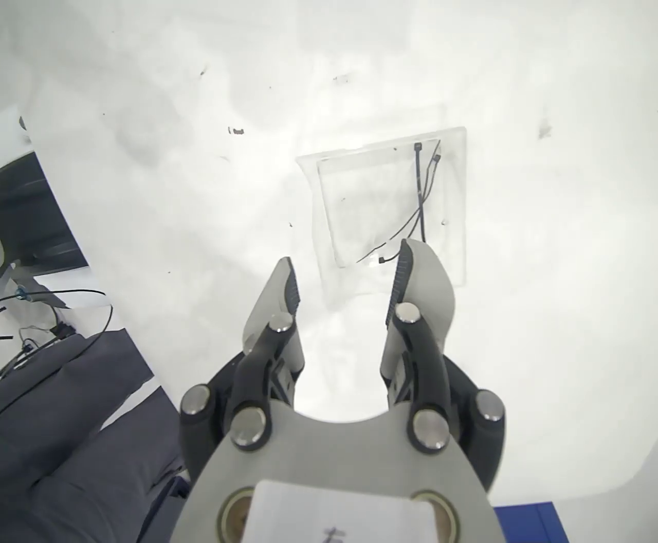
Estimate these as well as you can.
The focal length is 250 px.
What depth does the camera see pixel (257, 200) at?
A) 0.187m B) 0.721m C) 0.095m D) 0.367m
A)
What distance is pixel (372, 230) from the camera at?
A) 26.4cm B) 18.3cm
B)
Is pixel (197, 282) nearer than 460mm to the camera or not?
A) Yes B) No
A)
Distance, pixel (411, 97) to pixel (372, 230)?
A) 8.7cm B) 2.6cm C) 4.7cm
A)
